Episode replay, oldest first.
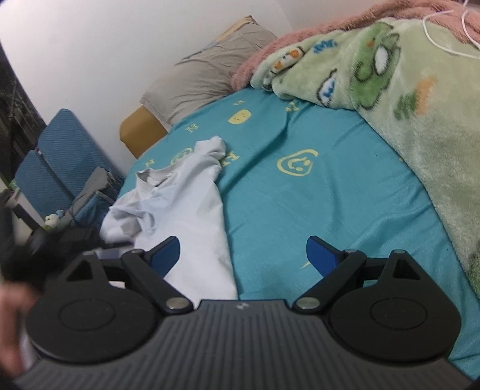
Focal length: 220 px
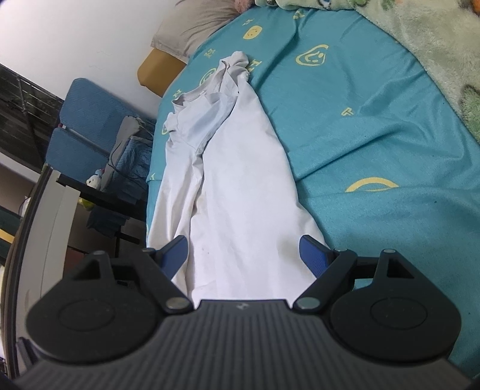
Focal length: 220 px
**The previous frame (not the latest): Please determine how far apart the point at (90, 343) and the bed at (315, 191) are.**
Close to 30 centimeters.

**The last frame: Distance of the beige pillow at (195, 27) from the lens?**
78 centimeters.

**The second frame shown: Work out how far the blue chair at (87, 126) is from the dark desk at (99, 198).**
Estimated: 70 centimeters.

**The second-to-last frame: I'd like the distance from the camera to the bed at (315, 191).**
Roughly 30 centimeters from the viewpoint.

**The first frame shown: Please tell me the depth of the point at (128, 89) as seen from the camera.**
Maybe 100 centimeters.

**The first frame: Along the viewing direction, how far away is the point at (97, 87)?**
About 95 centimeters from the camera.

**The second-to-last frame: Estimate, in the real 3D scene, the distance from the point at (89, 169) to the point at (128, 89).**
54 centimeters or so.

